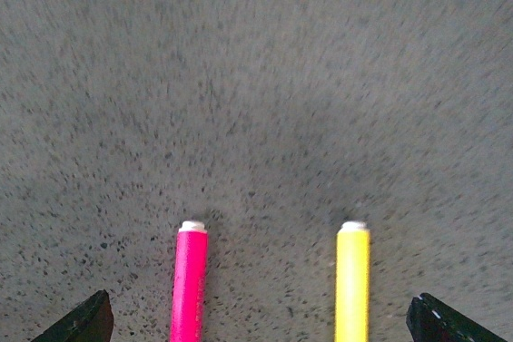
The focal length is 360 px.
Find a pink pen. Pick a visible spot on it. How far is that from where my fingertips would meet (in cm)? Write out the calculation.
Where the fingertips would meet: at (252, 303), depth ~ 10.0 cm
Pink pen: at (192, 238), depth ~ 18.3 cm
Forward = object depth - fingertip depth = 18.3 - 10.0 = 8.3 cm
Right of the fingertips ~ -2.4 cm
Down from the fingertips ~ -1.4 cm
Total distance = sqrt(forward**2 + right**2 + down**2) = sqrt(8.3**2 + (-2.4)**2 + (-1.4)**2) = 8.8 cm
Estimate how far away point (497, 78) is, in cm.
20.8
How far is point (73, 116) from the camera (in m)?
0.211
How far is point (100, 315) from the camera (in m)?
0.092
